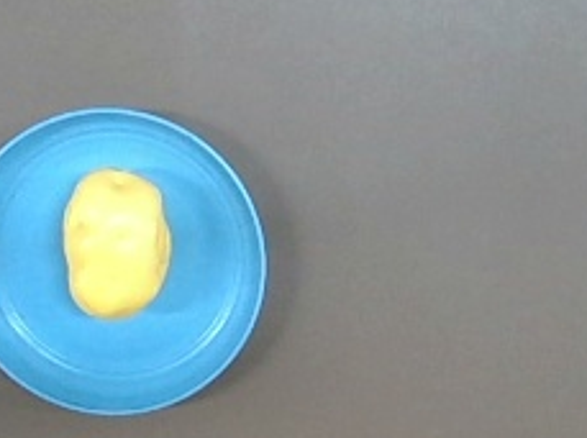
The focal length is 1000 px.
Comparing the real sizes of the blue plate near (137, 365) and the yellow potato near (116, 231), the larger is the blue plate.
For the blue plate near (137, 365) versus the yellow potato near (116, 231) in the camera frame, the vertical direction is down.
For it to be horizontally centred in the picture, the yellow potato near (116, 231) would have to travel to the right.
